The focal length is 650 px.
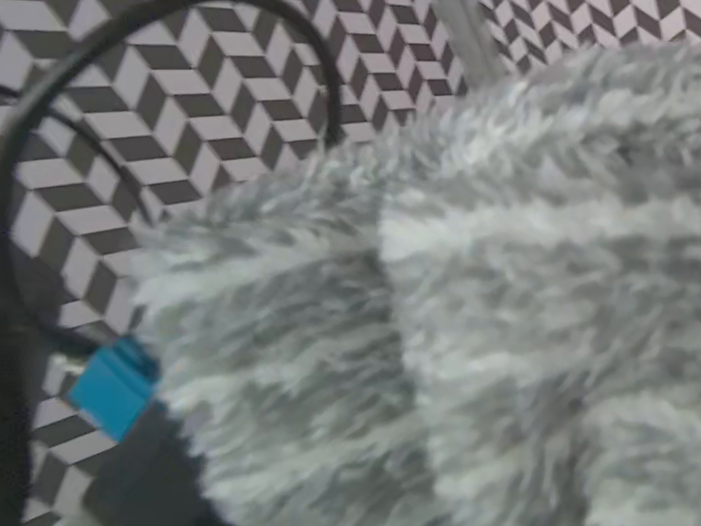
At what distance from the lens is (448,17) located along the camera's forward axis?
651 millimetres

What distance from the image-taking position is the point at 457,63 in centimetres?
69.3

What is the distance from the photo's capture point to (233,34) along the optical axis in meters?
0.552

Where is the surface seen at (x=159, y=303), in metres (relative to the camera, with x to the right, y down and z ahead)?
(-0.018, 0.003, 0.083)

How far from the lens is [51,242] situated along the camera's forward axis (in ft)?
1.788

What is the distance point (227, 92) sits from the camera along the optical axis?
562 mm

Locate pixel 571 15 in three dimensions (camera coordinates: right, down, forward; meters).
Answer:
(0.193, -0.208, 0.548)

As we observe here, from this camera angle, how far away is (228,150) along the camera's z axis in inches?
22.69

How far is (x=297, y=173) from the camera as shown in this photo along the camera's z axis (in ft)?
0.276

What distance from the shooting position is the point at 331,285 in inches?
3.05

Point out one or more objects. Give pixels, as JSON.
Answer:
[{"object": "cloth", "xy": [588, 377]}]
